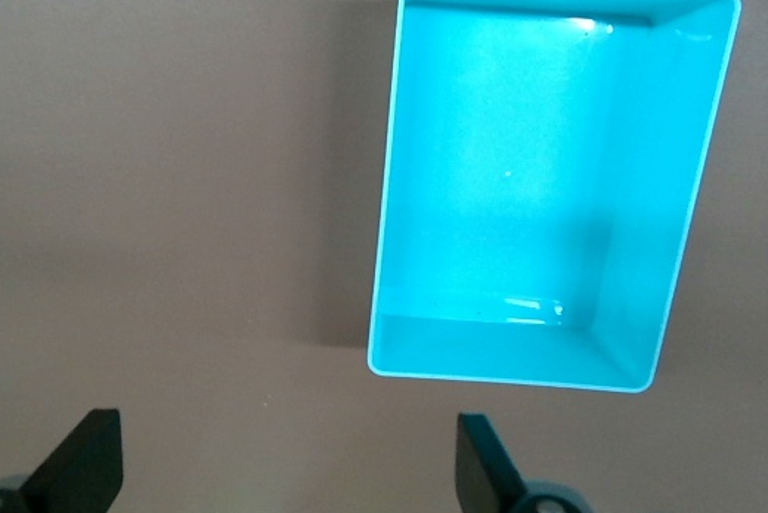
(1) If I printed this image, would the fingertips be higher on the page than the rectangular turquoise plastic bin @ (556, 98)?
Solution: No.
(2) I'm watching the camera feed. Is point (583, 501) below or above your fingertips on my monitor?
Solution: In the photo, point (583, 501) is below the fingertips.
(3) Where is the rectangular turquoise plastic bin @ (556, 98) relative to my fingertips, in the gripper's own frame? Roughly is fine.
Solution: The fingertips will meet the rectangular turquoise plastic bin @ (556, 98) after a gripper-frame move of 22 centimetres right, 13 centimetres up and 36 centimetres forward.
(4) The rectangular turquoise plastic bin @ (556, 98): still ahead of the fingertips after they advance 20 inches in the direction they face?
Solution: no
